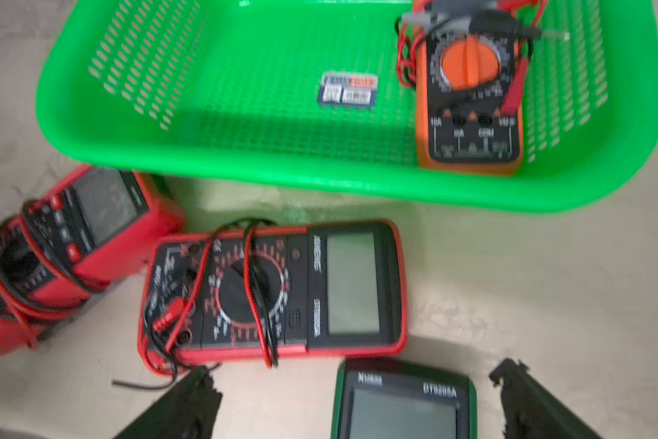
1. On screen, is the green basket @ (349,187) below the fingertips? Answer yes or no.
No.
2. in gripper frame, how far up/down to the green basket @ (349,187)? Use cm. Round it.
3 up
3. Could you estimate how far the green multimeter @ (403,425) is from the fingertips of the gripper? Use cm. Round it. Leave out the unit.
11
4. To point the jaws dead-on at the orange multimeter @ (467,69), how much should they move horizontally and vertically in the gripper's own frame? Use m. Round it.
0.08 to the right; 0.08 up
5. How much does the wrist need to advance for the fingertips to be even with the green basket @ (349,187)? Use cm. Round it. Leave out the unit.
8
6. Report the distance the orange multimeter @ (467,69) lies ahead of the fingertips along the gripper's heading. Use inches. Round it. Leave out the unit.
7
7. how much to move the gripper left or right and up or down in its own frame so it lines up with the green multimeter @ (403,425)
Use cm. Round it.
3 to the right; 10 down
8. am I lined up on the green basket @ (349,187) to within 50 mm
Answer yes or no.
Yes.
